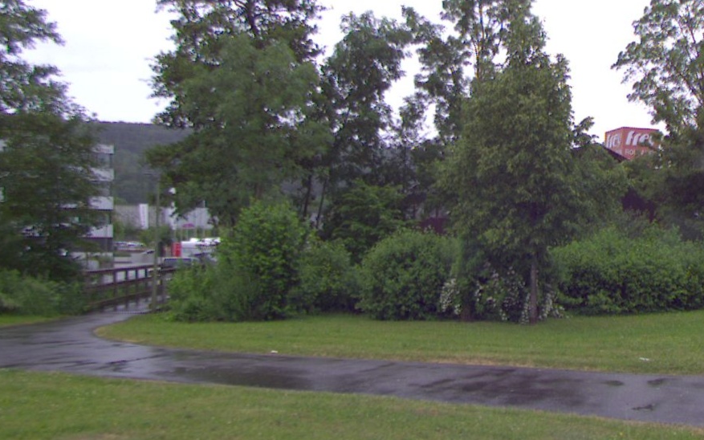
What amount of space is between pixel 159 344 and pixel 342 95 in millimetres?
20406

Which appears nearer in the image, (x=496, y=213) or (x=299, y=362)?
(x=299, y=362)

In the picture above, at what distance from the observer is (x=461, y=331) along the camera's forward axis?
16.0 m

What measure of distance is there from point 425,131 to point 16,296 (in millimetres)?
18742

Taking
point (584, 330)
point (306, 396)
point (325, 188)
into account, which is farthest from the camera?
point (325, 188)

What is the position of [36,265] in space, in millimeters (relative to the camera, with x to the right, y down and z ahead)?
(-11971, 1752, 34003)

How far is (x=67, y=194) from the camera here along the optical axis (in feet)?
102

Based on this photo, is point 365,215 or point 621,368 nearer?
point 621,368

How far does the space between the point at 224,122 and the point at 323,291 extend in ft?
18.8

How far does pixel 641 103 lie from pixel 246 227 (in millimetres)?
26910

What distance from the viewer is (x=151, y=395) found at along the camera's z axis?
30.8 ft

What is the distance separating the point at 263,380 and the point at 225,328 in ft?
24.1

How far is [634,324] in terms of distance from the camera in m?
16.8

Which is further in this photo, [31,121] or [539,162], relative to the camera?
[31,121]

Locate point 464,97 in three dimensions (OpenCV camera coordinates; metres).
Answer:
(2.59, -2.70, 18.23)

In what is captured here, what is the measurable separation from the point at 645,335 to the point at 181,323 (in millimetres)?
10901

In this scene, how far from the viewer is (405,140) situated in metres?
35.2

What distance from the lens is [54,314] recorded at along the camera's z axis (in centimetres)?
2448

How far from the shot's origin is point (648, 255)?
2090 centimetres

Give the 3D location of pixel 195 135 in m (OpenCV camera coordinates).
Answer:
(-5.37, -2.85, 30.12)

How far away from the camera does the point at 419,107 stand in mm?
37817

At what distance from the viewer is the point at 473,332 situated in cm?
1542

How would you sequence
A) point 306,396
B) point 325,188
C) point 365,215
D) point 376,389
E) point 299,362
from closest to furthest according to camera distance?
point 306,396
point 376,389
point 299,362
point 365,215
point 325,188
